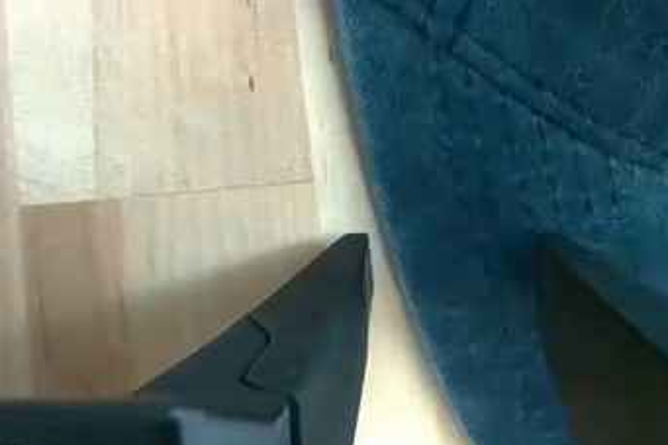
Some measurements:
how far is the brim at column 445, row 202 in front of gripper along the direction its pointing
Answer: 0.009 m
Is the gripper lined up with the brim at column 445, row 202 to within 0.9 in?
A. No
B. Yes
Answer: B
